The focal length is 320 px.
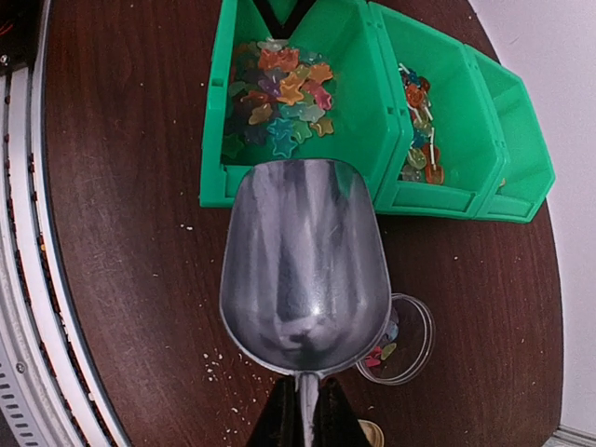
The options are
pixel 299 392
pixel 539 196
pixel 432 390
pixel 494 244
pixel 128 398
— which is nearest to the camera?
pixel 299 392

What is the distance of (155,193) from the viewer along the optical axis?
26.0cm

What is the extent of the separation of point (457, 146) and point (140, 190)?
0.30 metres

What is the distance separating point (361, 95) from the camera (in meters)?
0.23

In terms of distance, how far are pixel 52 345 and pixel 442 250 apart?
0.43 meters

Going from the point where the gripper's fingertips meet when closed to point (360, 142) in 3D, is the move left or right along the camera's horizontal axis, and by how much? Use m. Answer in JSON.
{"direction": "right", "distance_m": 0.041}

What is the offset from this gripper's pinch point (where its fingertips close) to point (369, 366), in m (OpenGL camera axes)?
(0.068, -0.096, -0.209)

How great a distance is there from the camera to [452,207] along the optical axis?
25.7 cm

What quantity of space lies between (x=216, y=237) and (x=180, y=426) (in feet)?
0.61

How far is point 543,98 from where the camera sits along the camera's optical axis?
1.432ft

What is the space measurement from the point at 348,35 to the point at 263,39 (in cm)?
7.6

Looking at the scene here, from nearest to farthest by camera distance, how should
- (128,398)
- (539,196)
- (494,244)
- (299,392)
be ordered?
(299,392) → (128,398) → (539,196) → (494,244)

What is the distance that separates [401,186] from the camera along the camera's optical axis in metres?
0.23

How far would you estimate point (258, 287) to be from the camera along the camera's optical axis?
3.65 inches

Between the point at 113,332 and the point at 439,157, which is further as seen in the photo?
the point at 439,157

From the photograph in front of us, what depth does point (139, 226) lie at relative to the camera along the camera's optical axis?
252 mm

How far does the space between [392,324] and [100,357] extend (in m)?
0.29

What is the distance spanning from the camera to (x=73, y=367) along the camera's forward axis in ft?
0.70

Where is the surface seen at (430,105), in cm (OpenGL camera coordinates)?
(14.2, 12.8, -31.5)

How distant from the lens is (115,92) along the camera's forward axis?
0.26 meters

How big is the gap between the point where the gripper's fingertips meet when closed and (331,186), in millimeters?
67

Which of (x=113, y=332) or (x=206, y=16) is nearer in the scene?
(x=113, y=332)

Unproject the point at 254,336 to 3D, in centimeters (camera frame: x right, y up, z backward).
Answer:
(-1.4, -3.4, -8.9)

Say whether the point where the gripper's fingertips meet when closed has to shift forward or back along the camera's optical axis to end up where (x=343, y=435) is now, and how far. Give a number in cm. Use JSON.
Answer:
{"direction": "back", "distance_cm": 3.2}

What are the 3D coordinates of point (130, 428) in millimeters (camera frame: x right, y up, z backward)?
(-162, -196, -223)

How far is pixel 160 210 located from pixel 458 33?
536 mm
